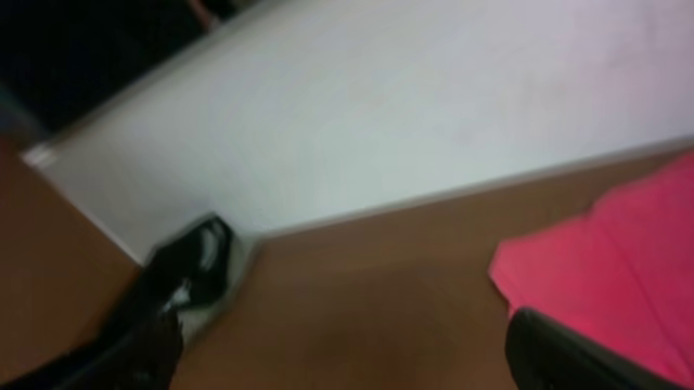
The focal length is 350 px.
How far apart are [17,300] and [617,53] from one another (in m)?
1.217

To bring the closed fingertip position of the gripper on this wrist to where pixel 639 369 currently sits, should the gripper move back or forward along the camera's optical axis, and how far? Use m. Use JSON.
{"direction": "back", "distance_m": 0.033}

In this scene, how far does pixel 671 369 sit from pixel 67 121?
1092mm

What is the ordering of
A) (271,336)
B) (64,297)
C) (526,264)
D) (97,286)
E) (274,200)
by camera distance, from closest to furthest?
(526,264), (271,336), (274,200), (64,297), (97,286)

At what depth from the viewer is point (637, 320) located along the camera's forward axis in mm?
325

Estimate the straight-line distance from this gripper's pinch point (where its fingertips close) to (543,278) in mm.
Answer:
388

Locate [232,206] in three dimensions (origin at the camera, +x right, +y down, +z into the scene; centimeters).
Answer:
(-24.6, 2.8, 77.9)

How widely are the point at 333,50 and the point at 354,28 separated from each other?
0.044 meters

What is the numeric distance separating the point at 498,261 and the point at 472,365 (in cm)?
13.4

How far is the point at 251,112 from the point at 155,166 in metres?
0.300

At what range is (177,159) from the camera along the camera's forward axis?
73.1 cm

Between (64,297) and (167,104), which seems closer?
(167,104)

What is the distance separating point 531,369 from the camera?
8.4cm

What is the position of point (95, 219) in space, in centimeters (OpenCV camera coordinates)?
(-67.8, 7.0, 95.3)

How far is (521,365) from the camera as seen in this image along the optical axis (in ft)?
0.288

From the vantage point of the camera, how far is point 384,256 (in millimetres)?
561

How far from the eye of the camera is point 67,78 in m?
0.736

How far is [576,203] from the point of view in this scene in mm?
465

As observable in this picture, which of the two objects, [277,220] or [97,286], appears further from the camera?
[97,286]

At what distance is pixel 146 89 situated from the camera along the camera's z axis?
2.107ft

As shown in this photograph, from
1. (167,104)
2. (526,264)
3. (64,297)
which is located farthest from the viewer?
(64,297)

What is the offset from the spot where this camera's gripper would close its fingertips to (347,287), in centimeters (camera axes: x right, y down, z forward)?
(0.6, 11.0, 45.0)

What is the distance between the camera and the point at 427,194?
2.054 feet

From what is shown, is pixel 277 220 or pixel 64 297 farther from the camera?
pixel 64 297

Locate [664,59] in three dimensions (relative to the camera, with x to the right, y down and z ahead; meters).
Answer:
(0.382, -0.161, 0.416)

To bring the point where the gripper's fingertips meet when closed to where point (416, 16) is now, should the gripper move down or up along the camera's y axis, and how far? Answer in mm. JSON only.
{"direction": "up", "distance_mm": 267}

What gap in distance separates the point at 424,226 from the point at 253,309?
0.326 meters
